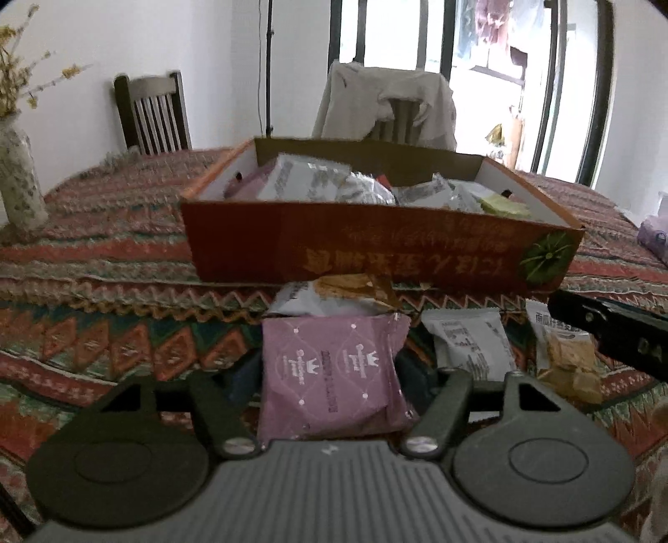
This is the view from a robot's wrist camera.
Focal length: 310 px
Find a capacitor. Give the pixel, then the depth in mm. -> I don't see a capacitor.
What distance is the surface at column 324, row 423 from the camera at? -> Approximately 116mm
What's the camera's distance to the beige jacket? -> Approximately 1035mm
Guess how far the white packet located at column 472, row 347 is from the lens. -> Approximately 170mm
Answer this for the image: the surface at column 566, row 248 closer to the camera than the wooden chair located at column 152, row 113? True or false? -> True
